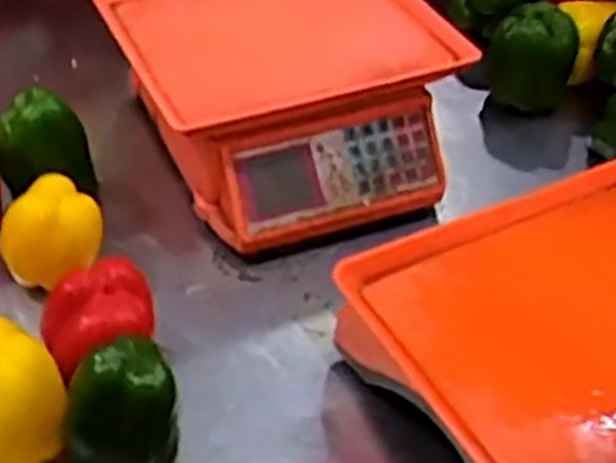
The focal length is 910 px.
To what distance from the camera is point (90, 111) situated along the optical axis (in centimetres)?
93.1

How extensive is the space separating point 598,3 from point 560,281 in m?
0.403

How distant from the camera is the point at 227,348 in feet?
2.350

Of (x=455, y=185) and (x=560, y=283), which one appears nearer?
(x=560, y=283)

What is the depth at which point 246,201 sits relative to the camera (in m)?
0.756

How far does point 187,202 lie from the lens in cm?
85.9

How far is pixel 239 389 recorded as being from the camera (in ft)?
2.272

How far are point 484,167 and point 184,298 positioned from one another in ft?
1.062

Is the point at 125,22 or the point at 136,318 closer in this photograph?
the point at 136,318

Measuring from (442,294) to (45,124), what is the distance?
354 millimetres

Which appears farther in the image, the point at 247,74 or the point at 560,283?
the point at 247,74

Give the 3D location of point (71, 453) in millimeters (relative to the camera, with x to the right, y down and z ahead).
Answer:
(-156, 147, 595)

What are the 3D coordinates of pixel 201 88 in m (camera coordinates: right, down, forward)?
(-0.112, -0.150, 0.940)

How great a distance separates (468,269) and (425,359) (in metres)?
0.082

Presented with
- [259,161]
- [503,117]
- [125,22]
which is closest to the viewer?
[259,161]

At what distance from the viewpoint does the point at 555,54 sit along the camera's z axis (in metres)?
0.920

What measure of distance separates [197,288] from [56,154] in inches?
6.43

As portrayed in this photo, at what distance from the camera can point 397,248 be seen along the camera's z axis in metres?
0.634

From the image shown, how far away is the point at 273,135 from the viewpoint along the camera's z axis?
76.3 centimetres

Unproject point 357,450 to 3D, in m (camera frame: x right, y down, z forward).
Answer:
(0.035, 0.158, 0.671)

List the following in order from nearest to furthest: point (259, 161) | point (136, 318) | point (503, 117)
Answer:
point (136, 318), point (259, 161), point (503, 117)

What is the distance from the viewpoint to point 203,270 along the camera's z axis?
0.782m

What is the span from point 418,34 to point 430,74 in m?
0.084
